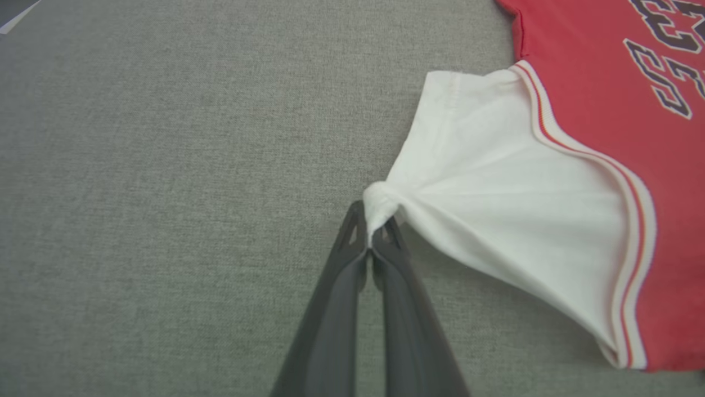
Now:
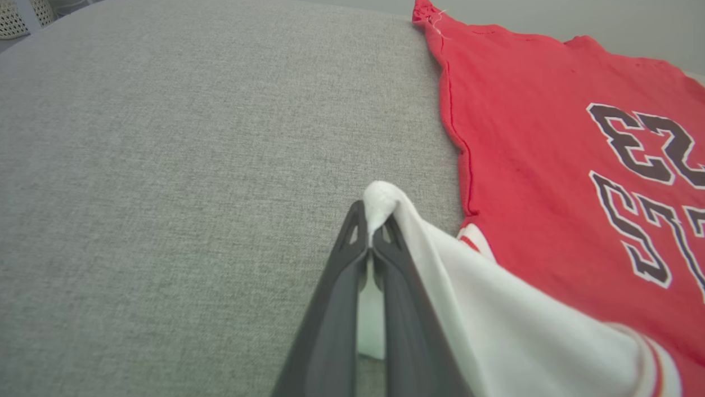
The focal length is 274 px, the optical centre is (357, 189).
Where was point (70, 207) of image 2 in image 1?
[203, 62]
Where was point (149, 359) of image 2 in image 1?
[295, 151]
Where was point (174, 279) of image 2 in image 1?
[300, 104]
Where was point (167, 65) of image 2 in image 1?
out of view
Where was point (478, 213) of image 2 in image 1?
[530, 55]
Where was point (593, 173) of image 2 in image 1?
[627, 40]
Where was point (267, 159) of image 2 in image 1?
[351, 26]
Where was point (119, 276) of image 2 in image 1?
[258, 103]
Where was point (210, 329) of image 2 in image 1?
[334, 133]
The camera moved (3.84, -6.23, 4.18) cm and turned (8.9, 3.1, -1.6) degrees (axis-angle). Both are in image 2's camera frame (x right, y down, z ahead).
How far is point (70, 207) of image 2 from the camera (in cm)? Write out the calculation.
Same point in image 1: (203, 62)
Lens distortion: too large to triangulate
Depth by eye ≈ 12.6 cm
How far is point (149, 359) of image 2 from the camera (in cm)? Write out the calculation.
Same point in image 1: (295, 151)
Lens distortion: too large to triangulate
Depth by eye ≈ 9.8 cm
